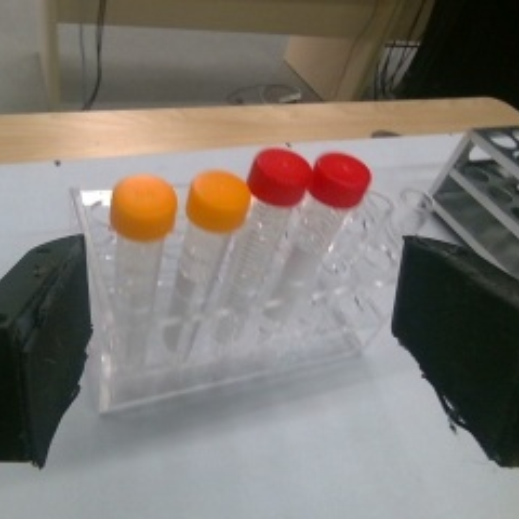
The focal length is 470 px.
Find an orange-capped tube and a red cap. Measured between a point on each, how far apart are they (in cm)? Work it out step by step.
Orange-capped tube: pixel (141, 213), depth ≈ 14.6 cm
Red cap: pixel (282, 171), depth ≈ 15.8 cm
Offset across the image ≈ 4.8 cm
Depth offset = 15.8 - 14.6 = 1.2 cm
Distance = √(offset across the image² + depth offset²) = √(4.8² + 1.2²) = 4.9 cm
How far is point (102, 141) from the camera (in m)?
0.410
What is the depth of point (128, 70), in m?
1.965
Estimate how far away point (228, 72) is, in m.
2.108
